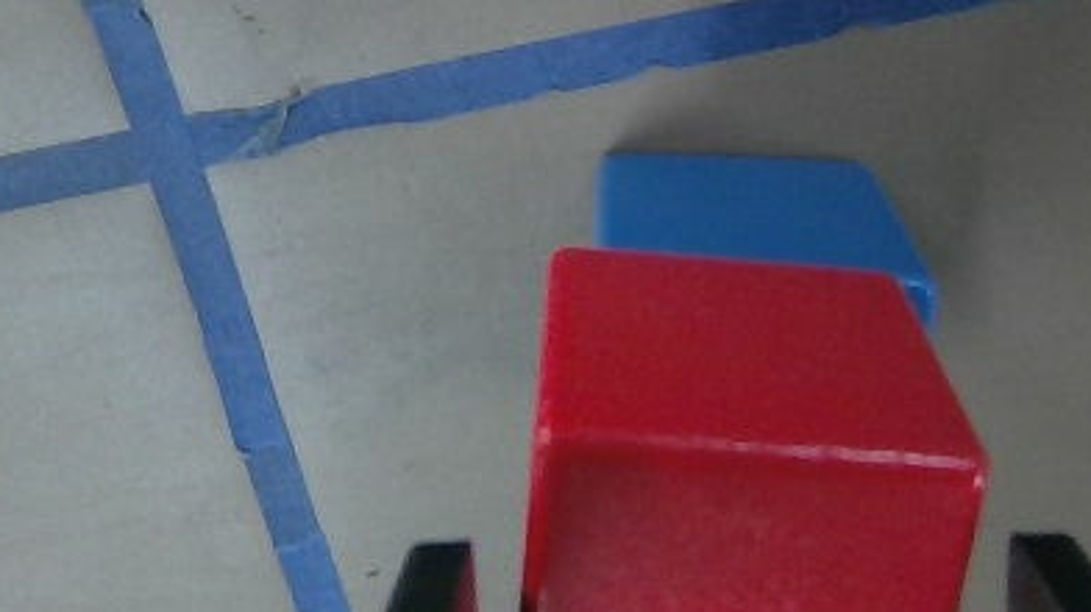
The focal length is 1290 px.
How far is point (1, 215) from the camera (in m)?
0.231
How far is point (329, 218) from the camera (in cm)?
23.3
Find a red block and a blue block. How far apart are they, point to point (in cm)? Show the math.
Red block: at (758, 454), depth ≈ 13.9 cm
Blue block: at (769, 210), depth ≈ 21.0 cm
Difference in the image plane ≈ 2.4 cm
Depth difference = 21.0 − 13.9 = 7.1 cm
Distance = √(difference in the image plane² + depth difference²) = √(2.4² + 7.1²) = 7.5 cm
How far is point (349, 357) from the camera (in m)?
0.242
